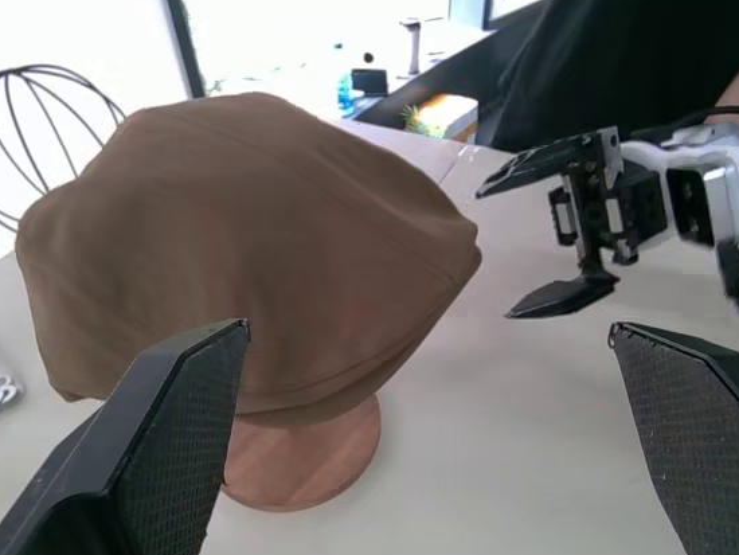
Query: How far does pixel (x=101, y=367) lie from the point of view of this shot (centimeters)? Answer in a sentence.
Result: Pixel (x=101, y=367) is at a depth of 25.6 cm.
Query: Point to any cap, then give the depth in centimeters.
Result: (x=242, y=241), 24.1 cm
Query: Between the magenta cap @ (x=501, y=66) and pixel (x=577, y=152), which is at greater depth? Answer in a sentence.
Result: I can't see the magenta cap here.
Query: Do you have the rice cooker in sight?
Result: no
Query: Who is nearer to the camera, pixel (x=96, y=49) or pixel (x=585, y=187)? Answer in a sentence.
Result: In the depth comparison of pixel (x=96, y=49) and pixel (x=585, y=187), the closer one is pixel (x=585, y=187).
